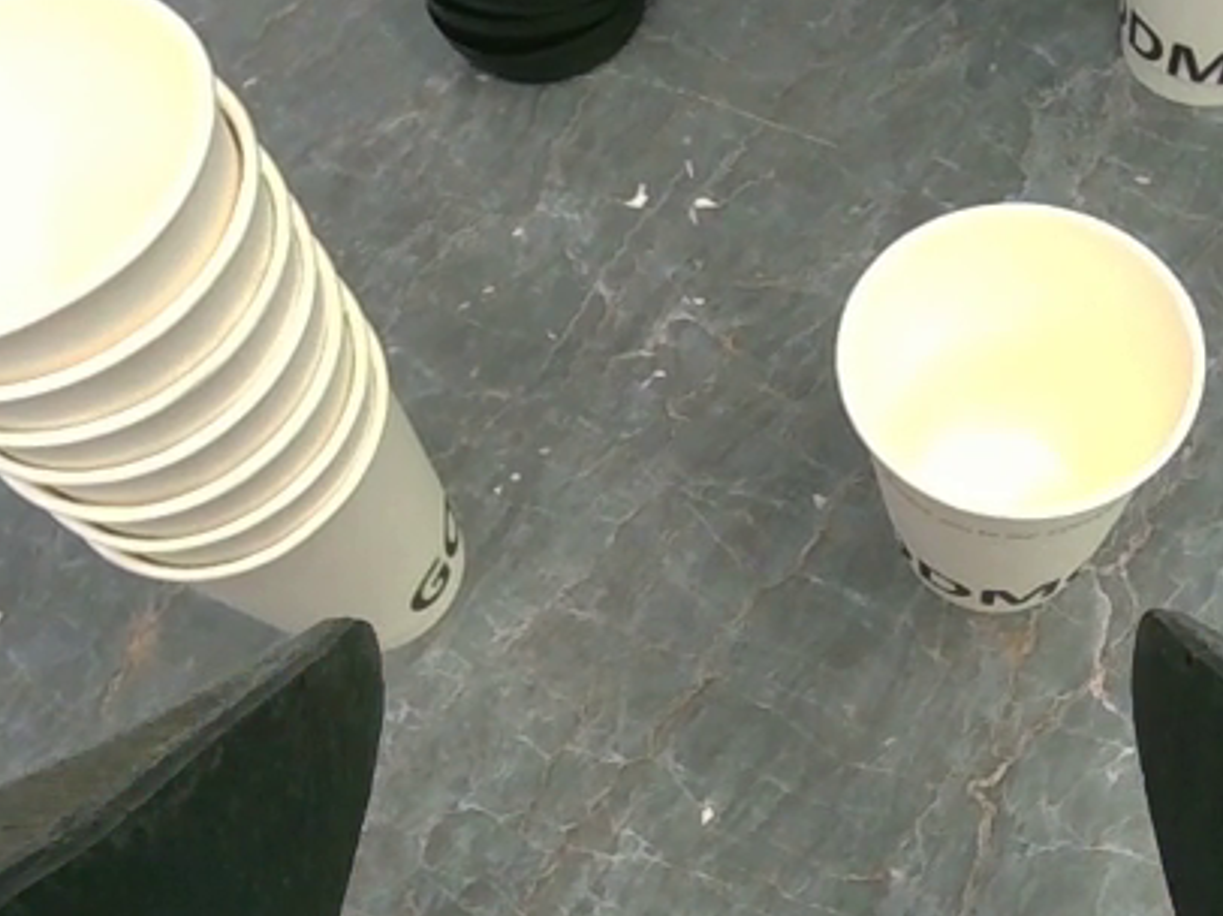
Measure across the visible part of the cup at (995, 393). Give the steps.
Real size ≈ 9.4 cm
Endpoints: (893, 524), (1121, 232)
Size in the image = √((1121 − 893)² + (524 − 232)²) = 370 px
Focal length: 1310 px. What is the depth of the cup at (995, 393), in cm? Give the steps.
Depth = focal length × real size / size in the image = 1310 × 9.4 / 370 = 33.3 cm
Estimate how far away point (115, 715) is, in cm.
42.2
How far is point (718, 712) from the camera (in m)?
0.402
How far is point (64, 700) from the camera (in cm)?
42.6
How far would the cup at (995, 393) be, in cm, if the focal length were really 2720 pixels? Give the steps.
Depth = focal length × real size / size in the image = 2720 × 9.4 / 370 = 69.1 cm
